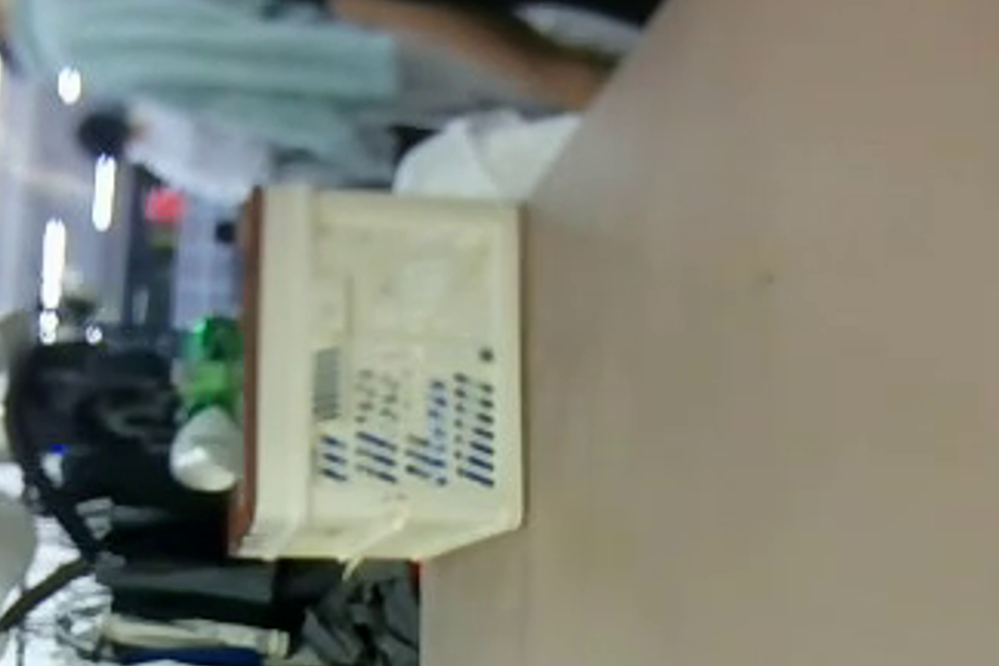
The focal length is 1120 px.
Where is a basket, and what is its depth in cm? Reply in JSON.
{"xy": [380, 294], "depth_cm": 80.9}
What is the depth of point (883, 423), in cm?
36.8
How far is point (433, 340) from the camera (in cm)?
82.0
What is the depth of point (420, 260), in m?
0.814
